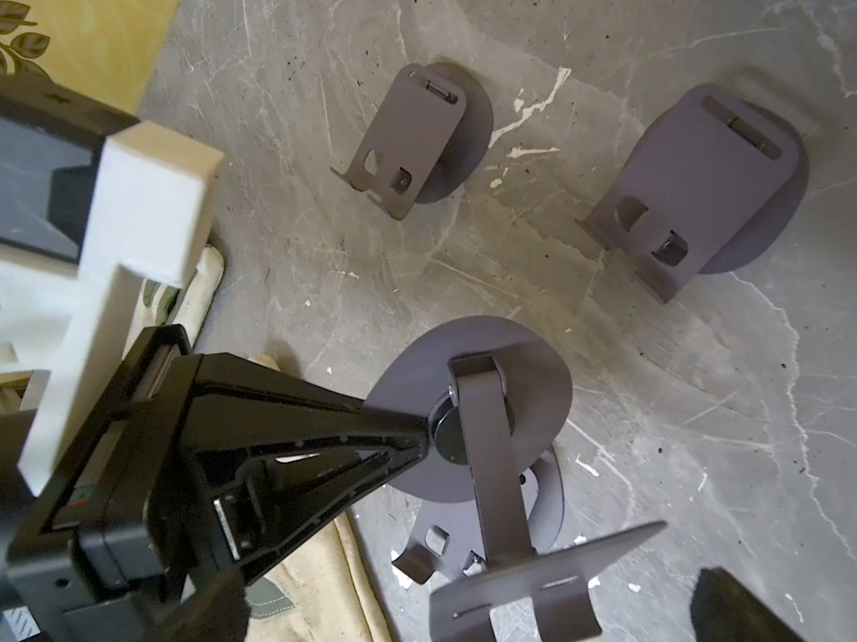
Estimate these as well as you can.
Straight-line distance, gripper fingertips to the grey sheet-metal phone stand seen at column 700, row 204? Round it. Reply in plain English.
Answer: The gap from the gripper tips to the grey sheet-metal phone stand seen at column 700, row 204 is around 0.19m.
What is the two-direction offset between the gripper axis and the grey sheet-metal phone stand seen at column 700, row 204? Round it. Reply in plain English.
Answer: To center the grey sheet-metal phone stand seen at column 700, row 204 on the tool axis, the gripper moves 0.11m to the right and 0.04m up.
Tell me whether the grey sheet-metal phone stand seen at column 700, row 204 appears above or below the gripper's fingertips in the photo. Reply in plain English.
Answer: The grey sheet-metal phone stand seen at column 700, row 204 appears above the gripper's fingertips in the photo.
